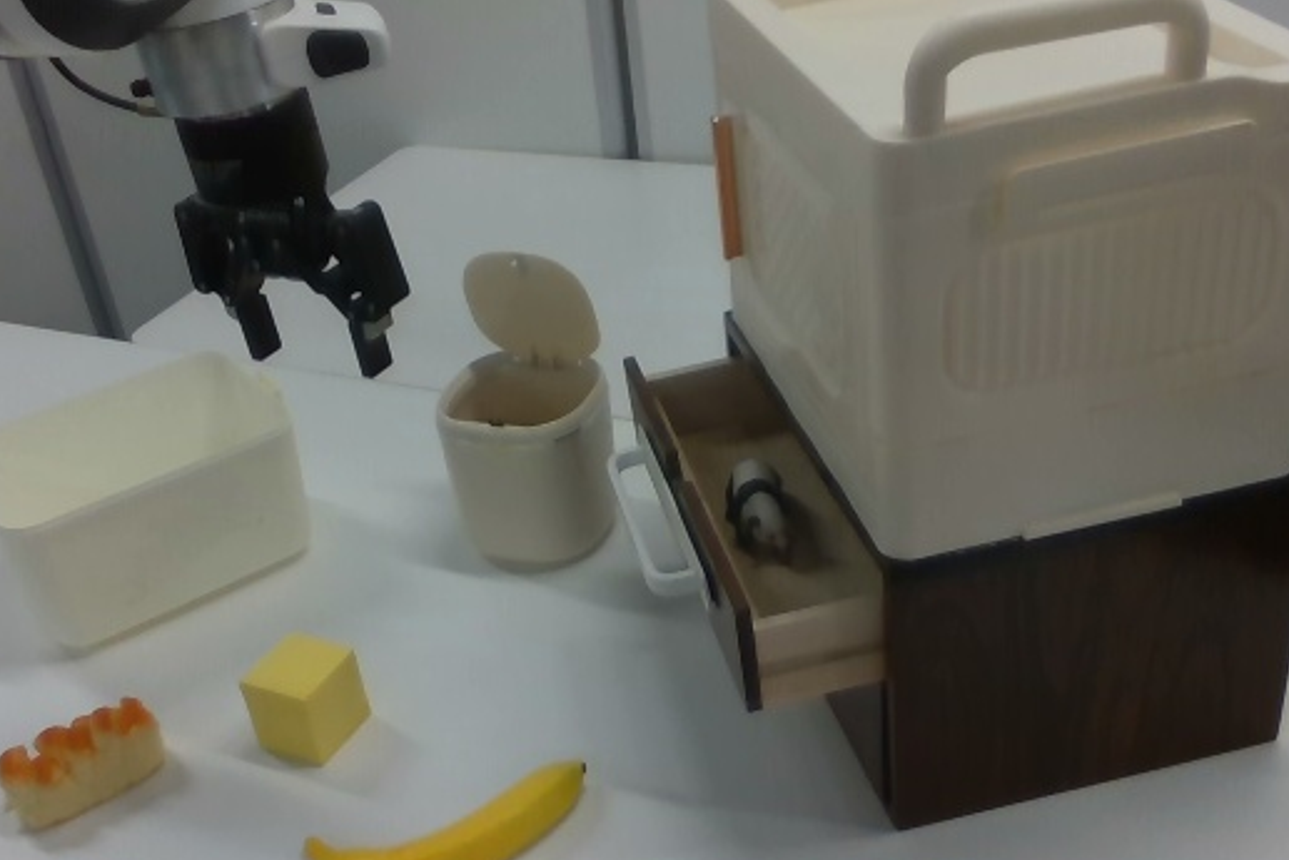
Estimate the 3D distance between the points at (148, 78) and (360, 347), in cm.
18.5
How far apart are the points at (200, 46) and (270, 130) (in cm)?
5.8
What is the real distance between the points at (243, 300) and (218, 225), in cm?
4.8
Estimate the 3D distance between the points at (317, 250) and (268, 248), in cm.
3.6
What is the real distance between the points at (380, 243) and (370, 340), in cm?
6.0
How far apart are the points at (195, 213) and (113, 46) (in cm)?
18.2
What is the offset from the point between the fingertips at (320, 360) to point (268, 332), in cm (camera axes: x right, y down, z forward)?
-3.6, -1.9, 1.9
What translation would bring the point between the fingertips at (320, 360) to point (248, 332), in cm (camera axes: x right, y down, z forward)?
-4.5, -1.7, 0.6
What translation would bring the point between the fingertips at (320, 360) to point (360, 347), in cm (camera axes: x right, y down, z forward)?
3.1, -0.3, -4.4
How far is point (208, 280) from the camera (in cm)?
91.8
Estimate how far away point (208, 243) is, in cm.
90.9
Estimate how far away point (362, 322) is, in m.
0.87
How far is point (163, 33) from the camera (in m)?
0.78
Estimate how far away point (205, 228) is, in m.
0.90
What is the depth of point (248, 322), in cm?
92.6
